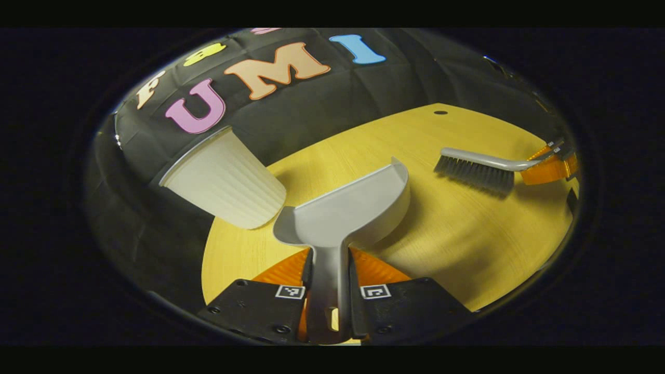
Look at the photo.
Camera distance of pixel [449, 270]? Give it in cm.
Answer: 13.6
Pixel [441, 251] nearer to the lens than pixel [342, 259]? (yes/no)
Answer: no
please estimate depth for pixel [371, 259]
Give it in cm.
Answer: 11.3
